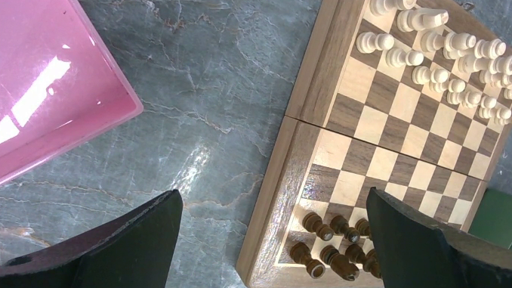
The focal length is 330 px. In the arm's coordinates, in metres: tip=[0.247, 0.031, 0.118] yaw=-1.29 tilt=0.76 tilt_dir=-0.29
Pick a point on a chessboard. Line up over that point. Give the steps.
Chessboard: pixel (375, 134)
Spot straight below the gripper: (207, 145)
Error right in the picture ≈ 0.142 m
Error up in the picture ≈ 0.001 m
Picture right, in the arm's axes = (cos(yaw), sin(yaw)) = (cos(-1.29), sin(-1.29)) = (0.277, -0.961)
Picture up, in the arm's axes = (-sin(yaw), cos(yaw)) = (0.961, 0.277)
Move = error right × picture right + error up × picture up = 0.142 × (0.277, -0.961) + 0.001 × (0.961, 0.277) = (0.040, -0.136) m
Target = tip + move = (0.247, 0.031) + (0.040, -0.136) = (0.287, -0.105) m
Distance to move = √(0.040² + (-0.136)²) = 0.142 m
Lined up before moving (within 0.02 m)? 0.142 ≥ 0.02, so no
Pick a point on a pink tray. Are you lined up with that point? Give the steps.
Pink tray: pixel (44, 93)
Spot straight below the gripper: (207, 145)
Error right in the picture ≈ -0.095 m
Error up in the picture ≈ 0.043 m
Picture right, in the arm's axes = (cos(yaw), sin(yaw)) = (cos(-1.29), sin(-1.29)) = (0.277, -0.961)
Picture up, in the arm's axes = (-sin(yaw), cos(yaw)) = (0.961, 0.277)
Move = error right × picture right + error up × picture up = -0.095 × (0.277, -0.961) + 0.043 × (0.961, 0.277) = (0.015, 0.103) m
Target = tip + move = (0.247, 0.031) + (0.015, 0.103) = (0.262, 0.134) m
Distance to move = √(0.015² + 0.103²) = 0.104 m
Lined up (within 0.02 m)? 0.104 ≥ 0.02, so no
